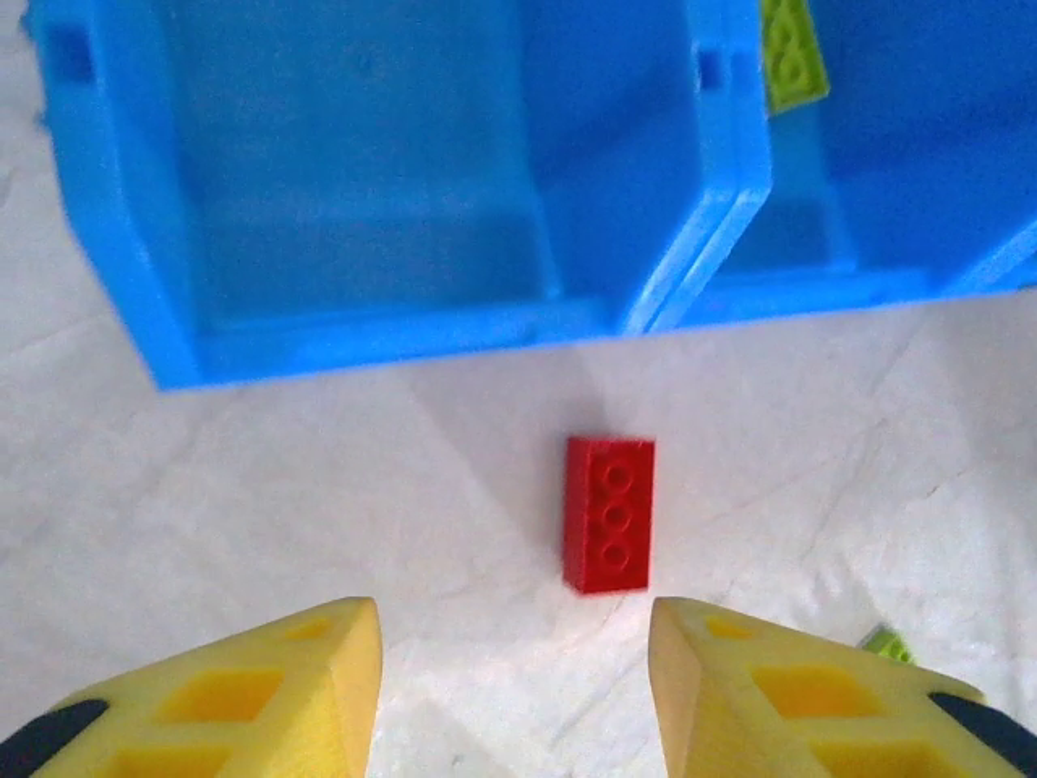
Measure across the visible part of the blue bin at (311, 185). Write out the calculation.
Actual size: about 16.2 cm
Edges: (64, 193), (767, 193)
Size in pixels = 767 - 64 = 703 px
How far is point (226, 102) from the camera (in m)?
0.23
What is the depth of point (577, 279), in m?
0.24
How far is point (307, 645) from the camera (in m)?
0.07
